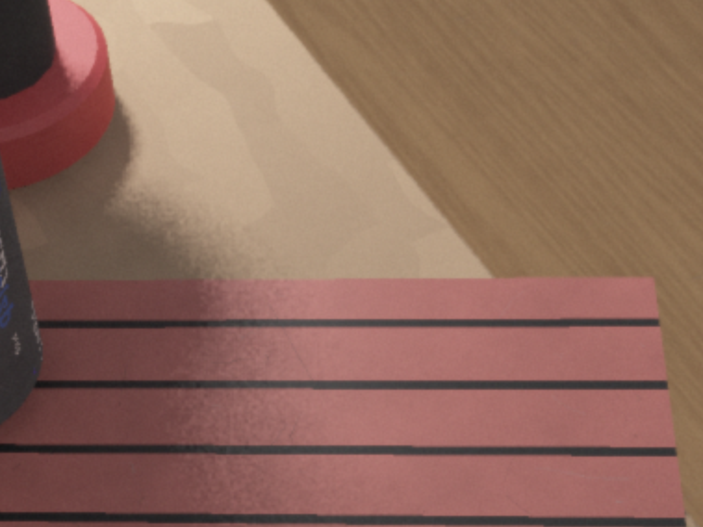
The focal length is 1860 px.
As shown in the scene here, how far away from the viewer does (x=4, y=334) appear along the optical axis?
0.663 meters

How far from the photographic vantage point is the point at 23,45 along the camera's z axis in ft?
2.482

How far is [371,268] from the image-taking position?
74.4 centimetres

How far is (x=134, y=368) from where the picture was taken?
2.334 ft

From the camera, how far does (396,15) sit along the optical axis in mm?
1864
